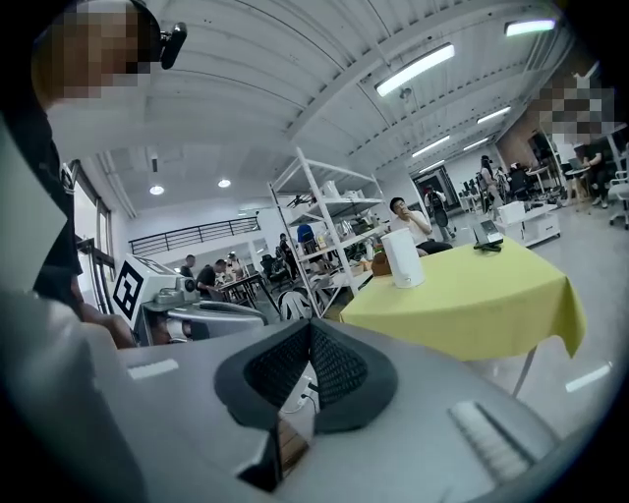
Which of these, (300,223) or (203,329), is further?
(300,223)

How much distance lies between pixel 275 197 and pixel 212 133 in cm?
126.2

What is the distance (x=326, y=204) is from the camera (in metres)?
1.377

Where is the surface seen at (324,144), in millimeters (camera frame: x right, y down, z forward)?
(247, -2013, 2623)

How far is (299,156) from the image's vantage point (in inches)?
48.91

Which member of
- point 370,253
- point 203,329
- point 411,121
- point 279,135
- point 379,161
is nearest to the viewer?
point 203,329

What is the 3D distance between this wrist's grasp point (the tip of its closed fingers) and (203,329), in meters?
0.101

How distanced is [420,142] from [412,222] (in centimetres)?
387.3

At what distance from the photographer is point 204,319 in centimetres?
11.7

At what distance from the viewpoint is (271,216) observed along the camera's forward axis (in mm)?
5074

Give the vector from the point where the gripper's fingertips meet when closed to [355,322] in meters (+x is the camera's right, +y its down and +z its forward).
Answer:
(0.184, 0.263, 0.457)

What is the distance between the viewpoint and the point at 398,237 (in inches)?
21.23

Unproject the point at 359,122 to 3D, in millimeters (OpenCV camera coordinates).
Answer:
(854, -2264, 2192)

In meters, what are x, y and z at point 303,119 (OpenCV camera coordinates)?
(-0.127, -1.760, 1.697)

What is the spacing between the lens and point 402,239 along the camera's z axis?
543 mm

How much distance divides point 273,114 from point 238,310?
2344 millimetres

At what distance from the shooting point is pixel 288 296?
164.3 centimetres

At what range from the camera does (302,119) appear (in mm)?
1706

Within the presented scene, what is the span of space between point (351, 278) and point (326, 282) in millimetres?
415

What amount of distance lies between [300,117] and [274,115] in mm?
361

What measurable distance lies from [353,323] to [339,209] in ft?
5.084

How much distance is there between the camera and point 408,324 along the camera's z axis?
41.4 centimetres

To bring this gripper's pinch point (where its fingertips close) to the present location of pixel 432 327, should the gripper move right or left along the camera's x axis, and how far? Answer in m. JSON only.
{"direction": "right", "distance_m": 0.384}

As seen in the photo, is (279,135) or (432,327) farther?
(279,135)

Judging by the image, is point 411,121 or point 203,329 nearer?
point 203,329

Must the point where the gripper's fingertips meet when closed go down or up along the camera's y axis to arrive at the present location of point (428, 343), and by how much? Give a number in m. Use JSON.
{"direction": "down", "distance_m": 0.267}

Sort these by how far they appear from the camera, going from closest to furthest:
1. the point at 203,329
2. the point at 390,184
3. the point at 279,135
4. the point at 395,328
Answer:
the point at 203,329 < the point at 395,328 < the point at 279,135 < the point at 390,184
